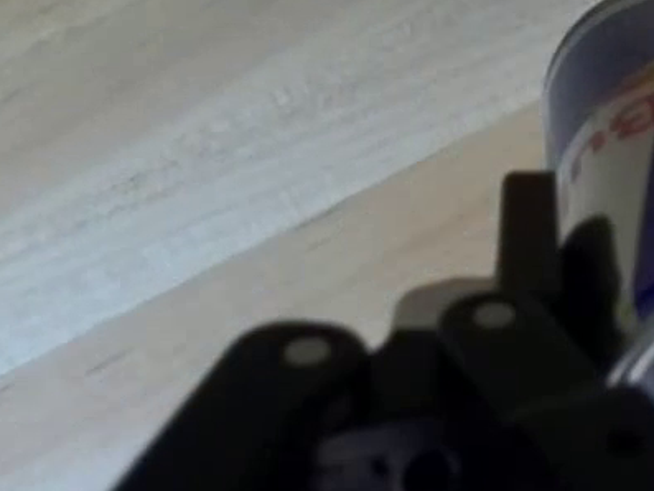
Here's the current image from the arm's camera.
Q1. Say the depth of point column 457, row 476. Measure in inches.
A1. I'd estimate 4.9 inches.

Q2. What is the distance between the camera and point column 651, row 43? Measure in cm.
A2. Point column 651, row 43 sits about 18.0 centimeters away.

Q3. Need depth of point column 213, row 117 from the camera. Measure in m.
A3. Estimated at 0.299 meters.

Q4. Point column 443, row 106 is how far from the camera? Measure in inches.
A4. Roughly 11.4 inches from the viewpoint.

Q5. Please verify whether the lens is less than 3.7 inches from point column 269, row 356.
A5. no

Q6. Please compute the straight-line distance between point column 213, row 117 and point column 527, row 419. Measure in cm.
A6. roughly 20.7 centimeters

